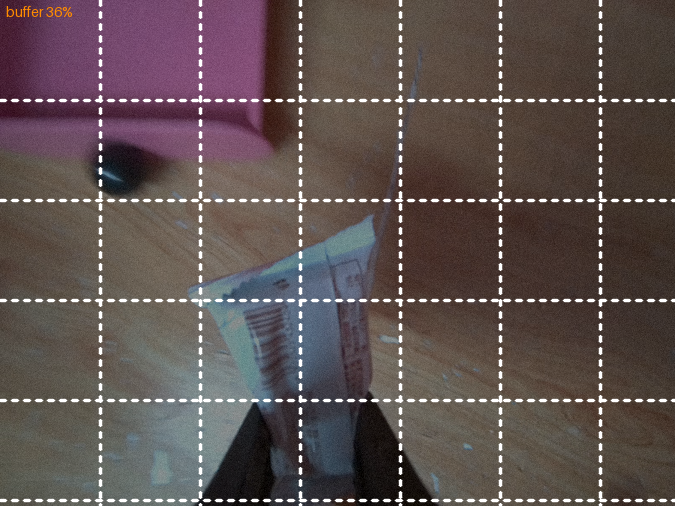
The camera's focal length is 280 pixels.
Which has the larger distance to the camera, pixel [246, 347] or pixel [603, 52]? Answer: pixel [603, 52]
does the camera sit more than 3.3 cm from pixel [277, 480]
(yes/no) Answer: Yes.
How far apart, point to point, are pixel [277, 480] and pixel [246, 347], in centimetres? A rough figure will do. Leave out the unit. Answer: 4
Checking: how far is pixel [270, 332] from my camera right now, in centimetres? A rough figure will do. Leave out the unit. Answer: 7
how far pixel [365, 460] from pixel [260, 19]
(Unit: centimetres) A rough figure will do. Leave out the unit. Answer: 21
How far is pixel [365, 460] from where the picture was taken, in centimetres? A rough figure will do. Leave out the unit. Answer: 7
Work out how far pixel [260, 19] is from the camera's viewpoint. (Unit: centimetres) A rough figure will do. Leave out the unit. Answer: 17
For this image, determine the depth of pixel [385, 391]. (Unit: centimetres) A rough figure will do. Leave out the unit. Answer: 17
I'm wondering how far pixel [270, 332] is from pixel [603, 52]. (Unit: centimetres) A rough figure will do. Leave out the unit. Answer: 25
